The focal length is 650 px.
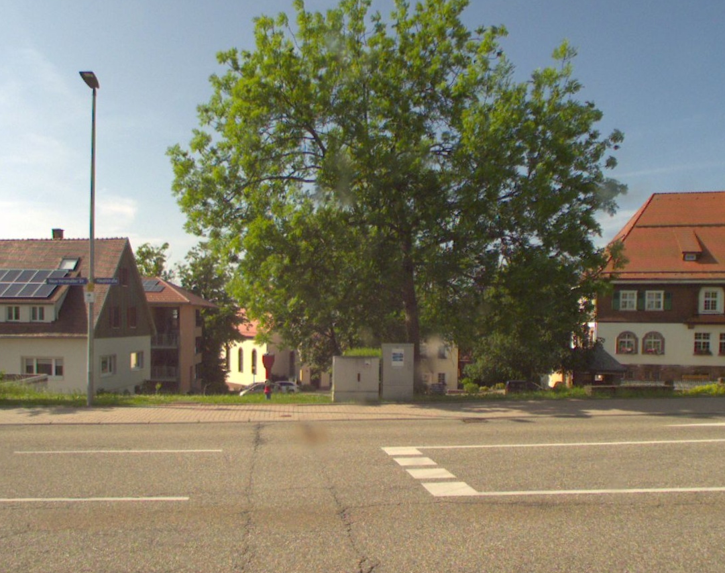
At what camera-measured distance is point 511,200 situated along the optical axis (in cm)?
1605

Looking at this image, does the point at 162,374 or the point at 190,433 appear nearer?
the point at 190,433

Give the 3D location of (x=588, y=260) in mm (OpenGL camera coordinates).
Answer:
(5220, 548, -16178)

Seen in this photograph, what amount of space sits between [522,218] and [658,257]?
47.9 m

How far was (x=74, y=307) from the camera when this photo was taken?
3826 cm

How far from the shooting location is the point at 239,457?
8.77 metres

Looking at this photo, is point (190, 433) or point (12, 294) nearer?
point (190, 433)

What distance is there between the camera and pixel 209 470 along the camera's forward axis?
7840mm

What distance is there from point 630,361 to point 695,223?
46.3 feet

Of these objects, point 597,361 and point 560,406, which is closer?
point 560,406

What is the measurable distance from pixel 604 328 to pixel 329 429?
5222 cm

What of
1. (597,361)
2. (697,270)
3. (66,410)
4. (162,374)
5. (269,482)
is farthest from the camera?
(162,374)

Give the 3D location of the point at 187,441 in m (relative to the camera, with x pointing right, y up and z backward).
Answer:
(-2.93, -2.51, -10.27)

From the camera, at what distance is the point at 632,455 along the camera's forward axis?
9.21 m

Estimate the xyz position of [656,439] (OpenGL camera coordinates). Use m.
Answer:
(4.57, -2.43, -10.65)

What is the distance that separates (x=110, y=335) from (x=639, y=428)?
115ft

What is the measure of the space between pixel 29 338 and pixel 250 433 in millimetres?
31083

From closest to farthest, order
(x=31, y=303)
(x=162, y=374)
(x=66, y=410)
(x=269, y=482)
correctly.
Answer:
1. (x=269, y=482)
2. (x=66, y=410)
3. (x=31, y=303)
4. (x=162, y=374)

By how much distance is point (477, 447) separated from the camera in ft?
32.2

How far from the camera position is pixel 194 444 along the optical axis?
388 inches

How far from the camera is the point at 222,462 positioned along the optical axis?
8385 mm

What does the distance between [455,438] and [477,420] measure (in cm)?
269

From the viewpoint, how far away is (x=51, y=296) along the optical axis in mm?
37735
